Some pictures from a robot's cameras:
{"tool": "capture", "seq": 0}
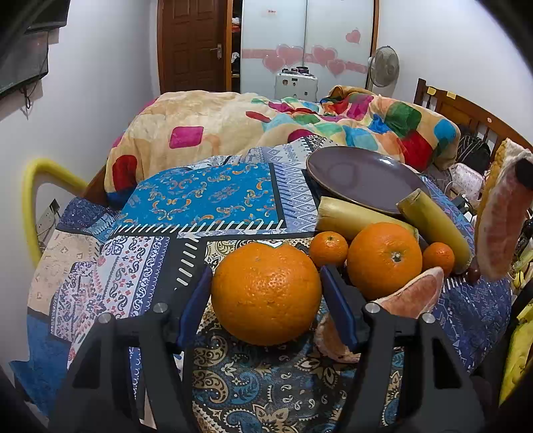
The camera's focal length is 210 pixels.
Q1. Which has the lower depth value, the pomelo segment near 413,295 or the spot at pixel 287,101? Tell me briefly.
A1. Going with the pomelo segment near 413,295.

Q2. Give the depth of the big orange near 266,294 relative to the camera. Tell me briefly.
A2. Estimated at 3.6 in.

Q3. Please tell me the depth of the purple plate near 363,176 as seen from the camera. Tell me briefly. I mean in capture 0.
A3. It's roughly 11.3 in from the lens.

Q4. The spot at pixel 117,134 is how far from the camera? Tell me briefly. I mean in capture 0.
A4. The camera is 53.1 in from the spot at pixel 117,134.

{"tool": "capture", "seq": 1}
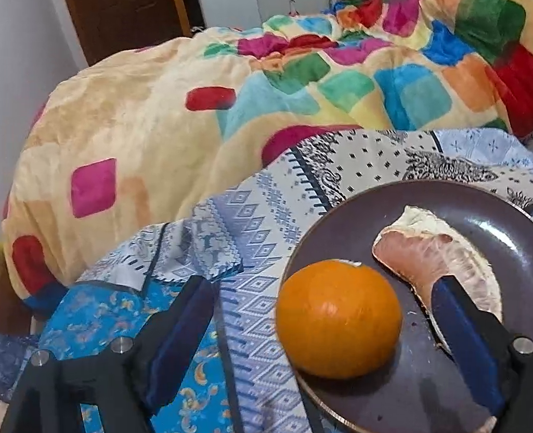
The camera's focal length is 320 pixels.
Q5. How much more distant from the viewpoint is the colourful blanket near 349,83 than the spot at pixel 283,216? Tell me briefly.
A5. Looks like 4.4 in.

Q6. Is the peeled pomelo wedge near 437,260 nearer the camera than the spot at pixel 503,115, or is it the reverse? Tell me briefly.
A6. The peeled pomelo wedge near 437,260.

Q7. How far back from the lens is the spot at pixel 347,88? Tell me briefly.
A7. I'd estimate 17.6 in.

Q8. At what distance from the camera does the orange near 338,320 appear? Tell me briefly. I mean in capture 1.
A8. I'd estimate 5.4 in.

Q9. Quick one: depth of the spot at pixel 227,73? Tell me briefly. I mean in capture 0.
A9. 62.0 in.

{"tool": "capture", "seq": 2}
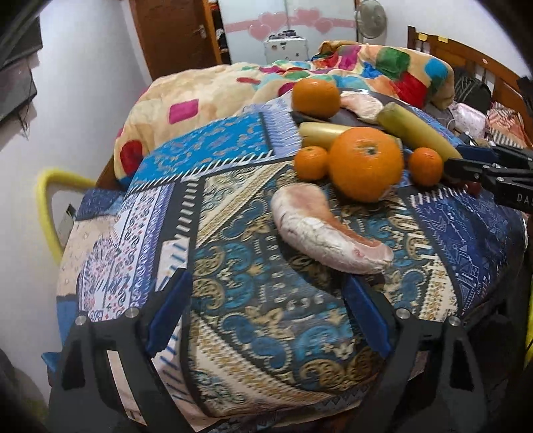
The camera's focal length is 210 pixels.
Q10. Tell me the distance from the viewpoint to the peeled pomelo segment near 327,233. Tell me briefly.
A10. 4.2 in or so.

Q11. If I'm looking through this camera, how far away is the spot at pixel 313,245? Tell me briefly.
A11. The spot at pixel 313,245 sits about 4.2 in away.

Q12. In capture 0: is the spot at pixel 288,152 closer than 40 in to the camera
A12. yes

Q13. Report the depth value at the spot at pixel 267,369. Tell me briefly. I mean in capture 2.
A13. The spot at pixel 267,369 sits about 3.4 in away.

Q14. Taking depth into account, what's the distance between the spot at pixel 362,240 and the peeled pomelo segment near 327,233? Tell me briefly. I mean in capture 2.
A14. Somewhere around 0.8 in.

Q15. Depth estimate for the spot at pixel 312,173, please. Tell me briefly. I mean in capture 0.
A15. I'd say 9.8 in.

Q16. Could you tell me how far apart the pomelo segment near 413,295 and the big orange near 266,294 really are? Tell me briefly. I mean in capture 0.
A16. 3.8 in or so.

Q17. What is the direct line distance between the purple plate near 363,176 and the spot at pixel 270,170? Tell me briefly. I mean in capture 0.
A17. approx 5.7 in

